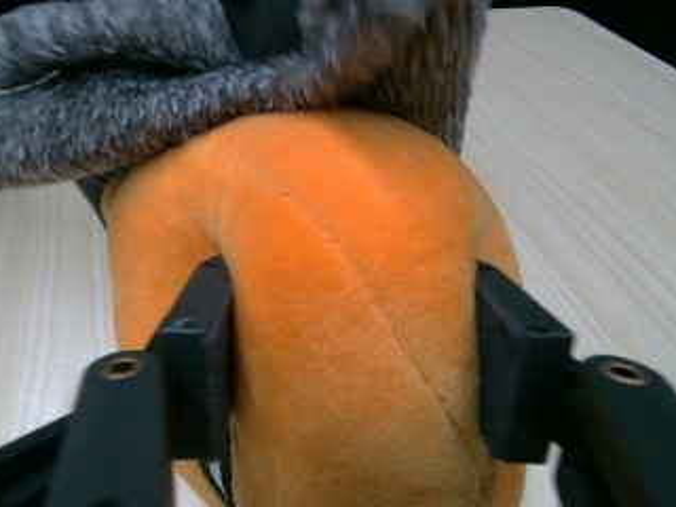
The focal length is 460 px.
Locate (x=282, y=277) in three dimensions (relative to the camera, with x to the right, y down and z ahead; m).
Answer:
(-0.009, 0.004, 0.074)

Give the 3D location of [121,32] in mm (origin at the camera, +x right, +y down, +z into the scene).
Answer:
(-48, -49, 98)

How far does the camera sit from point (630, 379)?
2.64 inches

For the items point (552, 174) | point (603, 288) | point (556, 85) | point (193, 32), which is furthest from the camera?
point (556, 85)

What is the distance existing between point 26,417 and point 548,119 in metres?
0.389

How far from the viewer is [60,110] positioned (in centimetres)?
10.6

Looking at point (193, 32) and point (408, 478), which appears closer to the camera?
point (408, 478)

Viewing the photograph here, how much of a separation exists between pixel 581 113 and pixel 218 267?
387 millimetres

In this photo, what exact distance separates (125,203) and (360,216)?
0.181ft

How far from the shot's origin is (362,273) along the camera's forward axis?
0.073 metres

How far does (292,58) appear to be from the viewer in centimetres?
8.3

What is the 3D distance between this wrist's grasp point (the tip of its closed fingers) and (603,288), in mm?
201

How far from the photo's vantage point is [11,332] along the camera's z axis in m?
0.194

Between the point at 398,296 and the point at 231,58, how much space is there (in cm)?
6.9

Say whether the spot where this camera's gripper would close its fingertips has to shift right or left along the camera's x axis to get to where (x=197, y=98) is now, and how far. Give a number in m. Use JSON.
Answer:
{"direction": "left", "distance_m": 0.029}

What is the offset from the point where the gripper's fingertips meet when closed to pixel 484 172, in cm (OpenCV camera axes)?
(9.8, -6.1, 20.2)

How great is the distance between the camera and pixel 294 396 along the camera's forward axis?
0.072 m

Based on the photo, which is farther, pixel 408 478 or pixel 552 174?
pixel 552 174

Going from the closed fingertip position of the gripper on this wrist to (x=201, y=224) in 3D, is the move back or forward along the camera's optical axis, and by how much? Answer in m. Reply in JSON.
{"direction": "back", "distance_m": 0.025}

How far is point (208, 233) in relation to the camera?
0.286 feet

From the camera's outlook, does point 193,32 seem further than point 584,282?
No

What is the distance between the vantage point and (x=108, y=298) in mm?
212

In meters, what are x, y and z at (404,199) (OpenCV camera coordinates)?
(0.011, -0.009, 0.078)

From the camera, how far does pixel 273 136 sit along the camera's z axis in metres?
0.081

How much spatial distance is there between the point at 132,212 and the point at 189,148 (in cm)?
2.1

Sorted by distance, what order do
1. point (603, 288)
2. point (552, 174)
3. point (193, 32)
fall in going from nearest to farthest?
point (193, 32) < point (603, 288) < point (552, 174)

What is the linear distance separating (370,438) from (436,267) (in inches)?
1.16
